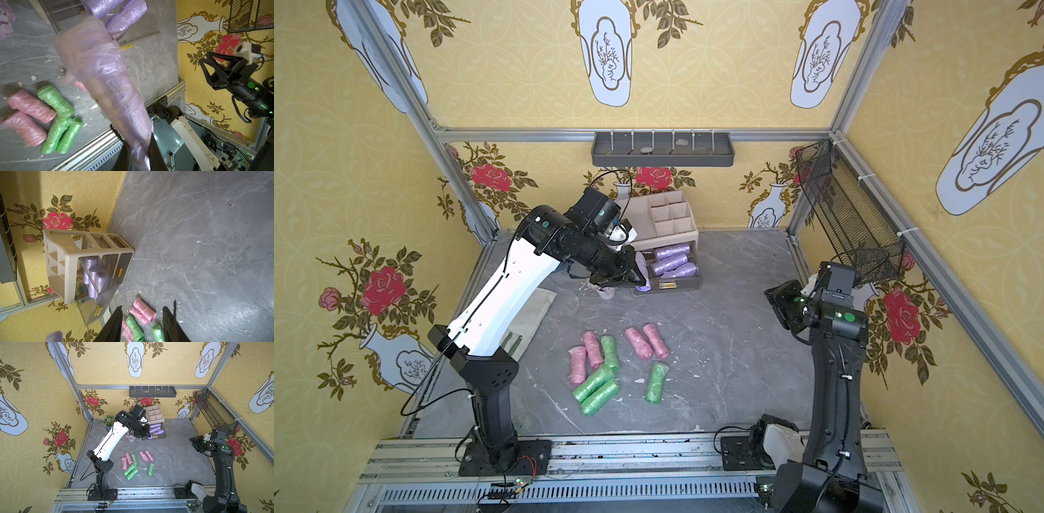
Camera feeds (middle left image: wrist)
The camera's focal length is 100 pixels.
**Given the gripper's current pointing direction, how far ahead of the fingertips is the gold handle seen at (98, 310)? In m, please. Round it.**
around 0.13 meters

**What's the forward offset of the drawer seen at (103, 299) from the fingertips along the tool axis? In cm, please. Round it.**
around 13 centimeters

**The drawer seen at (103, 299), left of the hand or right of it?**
left

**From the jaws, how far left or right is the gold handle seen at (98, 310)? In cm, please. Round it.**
left by 13 centimeters

